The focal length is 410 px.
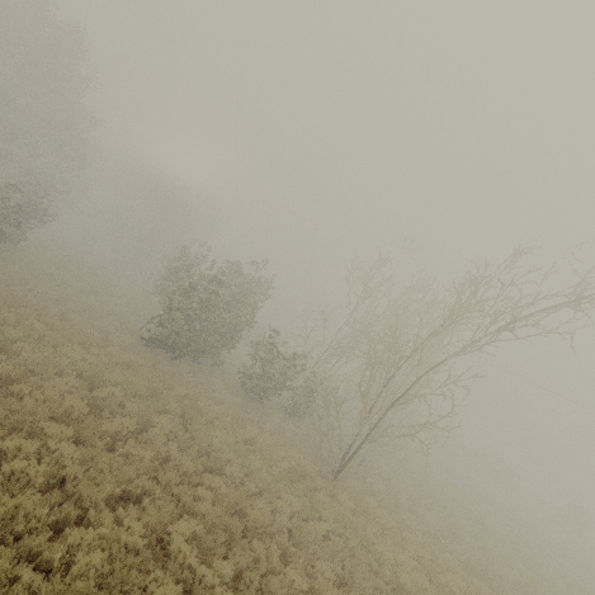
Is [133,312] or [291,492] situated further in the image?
[133,312]

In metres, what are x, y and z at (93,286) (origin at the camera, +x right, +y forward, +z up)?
(-14.62, 28.36, 0.74)

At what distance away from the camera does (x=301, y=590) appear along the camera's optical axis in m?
8.07

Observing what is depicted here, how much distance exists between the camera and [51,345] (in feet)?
42.2

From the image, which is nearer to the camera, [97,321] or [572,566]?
[97,321]

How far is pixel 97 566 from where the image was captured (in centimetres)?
541

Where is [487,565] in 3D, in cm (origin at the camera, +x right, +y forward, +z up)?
(697, 1480, -989)

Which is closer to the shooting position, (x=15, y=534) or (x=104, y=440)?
(x=15, y=534)

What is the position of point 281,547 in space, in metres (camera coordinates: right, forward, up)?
(-0.39, 9.03, -5.76)

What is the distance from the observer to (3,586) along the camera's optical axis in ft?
15.2

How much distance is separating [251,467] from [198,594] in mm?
6032

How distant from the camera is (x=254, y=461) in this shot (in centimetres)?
1255

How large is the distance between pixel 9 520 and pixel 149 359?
1127 cm

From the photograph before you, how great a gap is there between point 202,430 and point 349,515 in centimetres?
509

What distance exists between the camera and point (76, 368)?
41.2ft

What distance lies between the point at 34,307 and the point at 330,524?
46.6ft

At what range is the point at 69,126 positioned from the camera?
106 ft

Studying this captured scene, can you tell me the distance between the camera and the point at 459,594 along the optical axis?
11273 mm

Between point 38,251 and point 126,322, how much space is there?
1478 centimetres

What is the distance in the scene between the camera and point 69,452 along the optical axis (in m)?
7.41

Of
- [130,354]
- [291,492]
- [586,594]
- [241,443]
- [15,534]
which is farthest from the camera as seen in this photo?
[586,594]

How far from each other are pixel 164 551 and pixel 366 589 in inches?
177

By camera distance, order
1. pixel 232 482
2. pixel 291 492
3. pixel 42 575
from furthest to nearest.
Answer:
pixel 291 492 → pixel 232 482 → pixel 42 575
